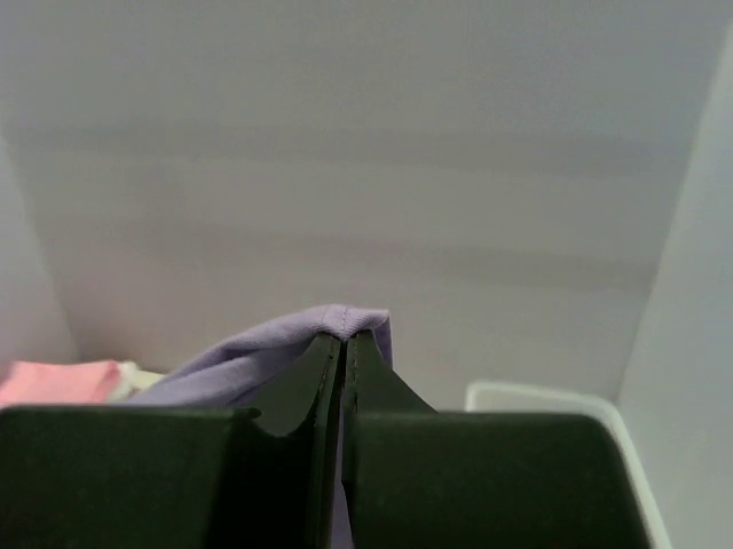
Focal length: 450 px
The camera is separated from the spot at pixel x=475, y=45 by 614 mm.
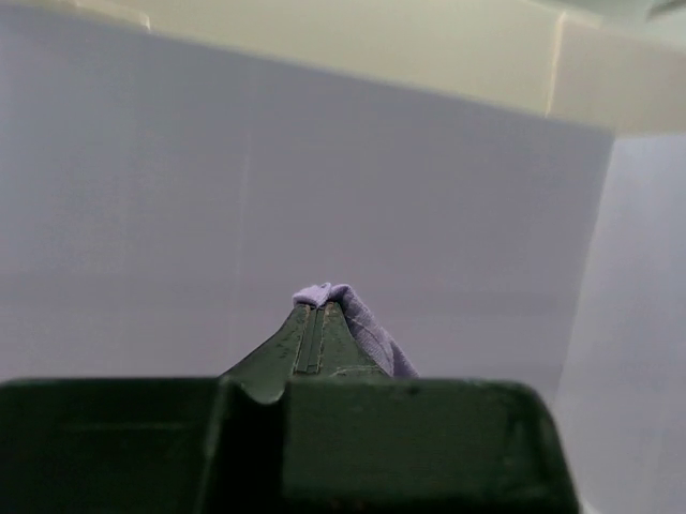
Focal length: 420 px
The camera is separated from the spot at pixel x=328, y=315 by 123 mm.
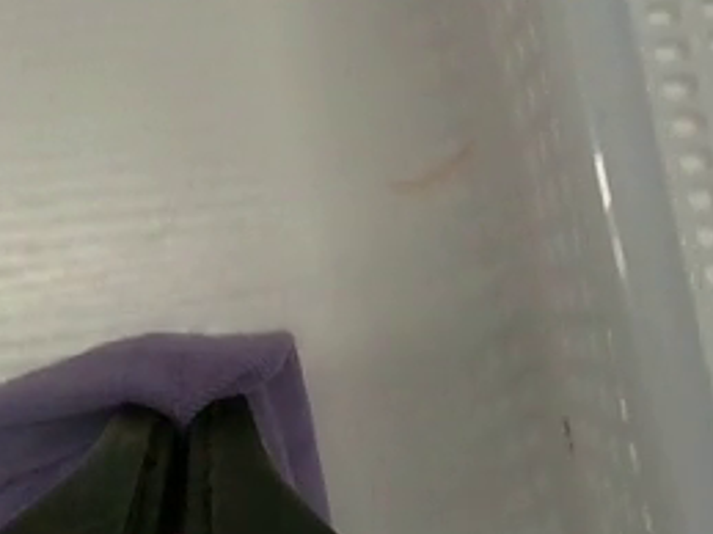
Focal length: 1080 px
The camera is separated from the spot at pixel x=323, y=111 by 259 mm.
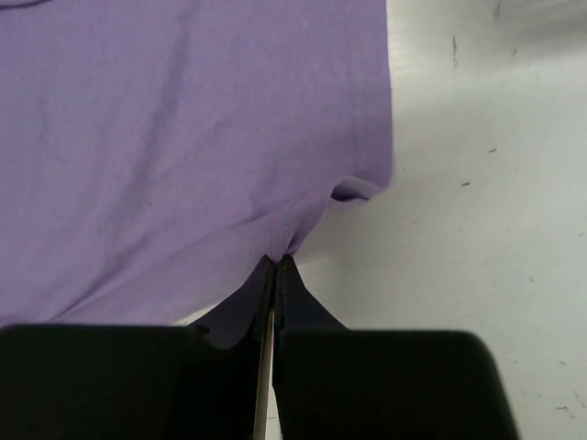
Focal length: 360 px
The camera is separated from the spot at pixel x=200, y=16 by 184 mm.
